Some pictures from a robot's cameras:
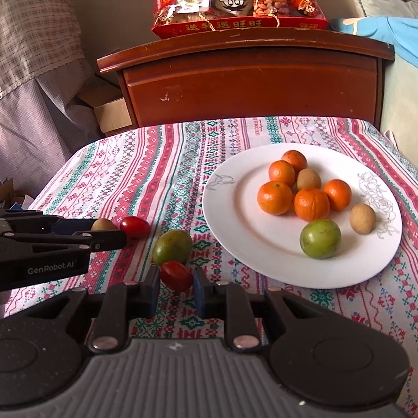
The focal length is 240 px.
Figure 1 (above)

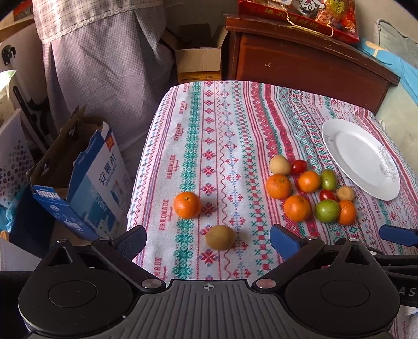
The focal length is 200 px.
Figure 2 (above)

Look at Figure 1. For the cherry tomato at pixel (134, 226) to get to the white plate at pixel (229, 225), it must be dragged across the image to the right.
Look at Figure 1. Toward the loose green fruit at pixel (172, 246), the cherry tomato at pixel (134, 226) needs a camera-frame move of 0.037 metres to the right, 0.014 metres down and 0.036 metres back.
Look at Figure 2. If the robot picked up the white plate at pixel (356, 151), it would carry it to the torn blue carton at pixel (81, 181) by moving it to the left in the frame.
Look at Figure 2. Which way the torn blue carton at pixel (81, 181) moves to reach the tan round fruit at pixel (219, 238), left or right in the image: right.
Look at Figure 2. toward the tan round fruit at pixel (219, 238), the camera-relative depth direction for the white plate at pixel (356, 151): closer
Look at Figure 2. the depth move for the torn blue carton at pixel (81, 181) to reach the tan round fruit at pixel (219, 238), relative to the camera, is closer
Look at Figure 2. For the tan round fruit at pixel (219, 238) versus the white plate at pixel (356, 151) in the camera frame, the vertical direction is down.
